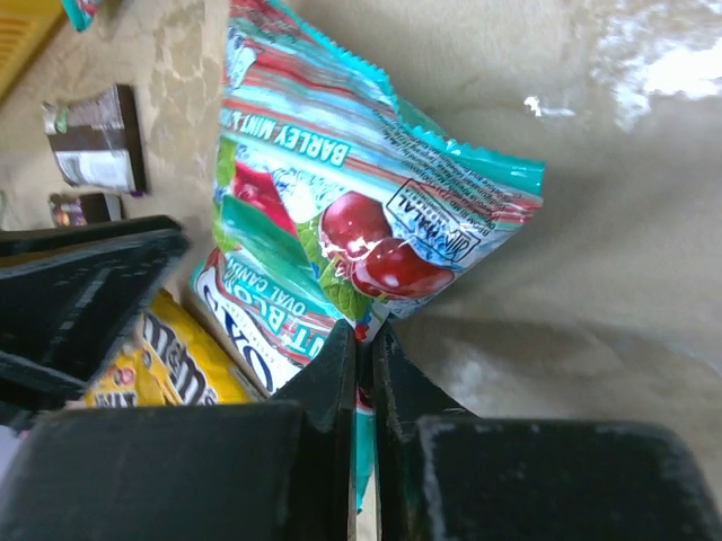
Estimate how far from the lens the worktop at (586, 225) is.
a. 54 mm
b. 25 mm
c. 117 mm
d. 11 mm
c
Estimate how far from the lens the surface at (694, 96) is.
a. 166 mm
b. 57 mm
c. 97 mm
c
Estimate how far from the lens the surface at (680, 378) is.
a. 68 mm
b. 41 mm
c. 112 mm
c
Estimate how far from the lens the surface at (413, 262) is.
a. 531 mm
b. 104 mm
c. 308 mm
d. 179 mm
b
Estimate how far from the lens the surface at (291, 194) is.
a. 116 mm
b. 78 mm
a
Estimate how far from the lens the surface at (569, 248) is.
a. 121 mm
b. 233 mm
a
